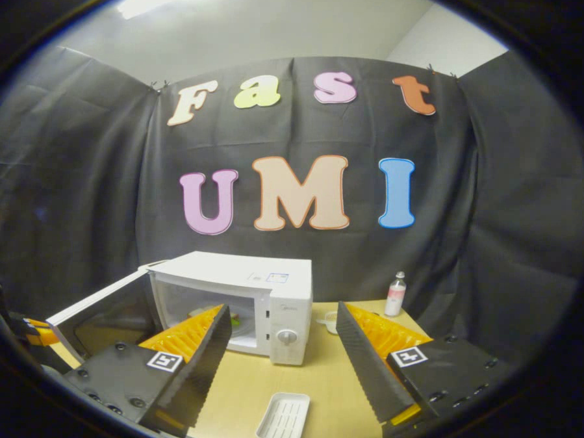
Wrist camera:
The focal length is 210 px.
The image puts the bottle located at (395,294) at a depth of 62 cm.
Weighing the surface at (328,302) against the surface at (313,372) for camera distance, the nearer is the surface at (313,372).
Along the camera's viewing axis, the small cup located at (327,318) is 63 cm out.
